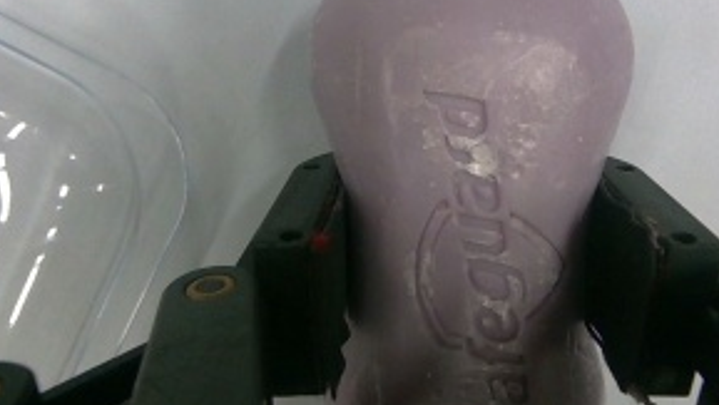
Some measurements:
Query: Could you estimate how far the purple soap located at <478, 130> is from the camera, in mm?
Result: roughly 71mm
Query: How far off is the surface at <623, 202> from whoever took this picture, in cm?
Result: roughly 8cm
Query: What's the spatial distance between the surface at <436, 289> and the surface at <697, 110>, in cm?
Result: roughly 7cm
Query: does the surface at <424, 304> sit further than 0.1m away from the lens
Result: no
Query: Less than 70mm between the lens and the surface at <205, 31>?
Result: no
